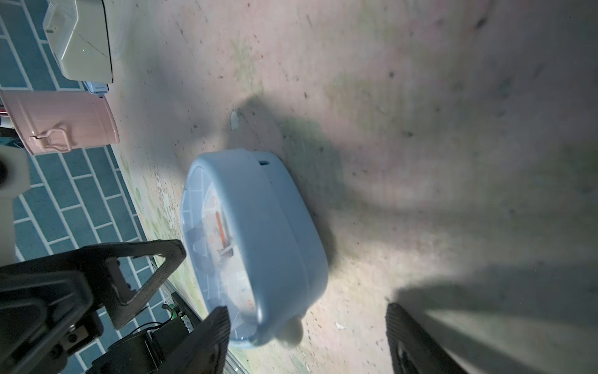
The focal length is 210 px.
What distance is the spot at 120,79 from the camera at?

I'd say 11.1 inches.

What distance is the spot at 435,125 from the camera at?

I'd say 2.6 inches.

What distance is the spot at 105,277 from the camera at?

I'd say 5.8 inches.

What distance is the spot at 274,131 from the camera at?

I'd say 4.5 inches.

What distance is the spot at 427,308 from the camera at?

I'd say 3.4 inches.

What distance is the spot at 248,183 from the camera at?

I'd say 3.6 inches.

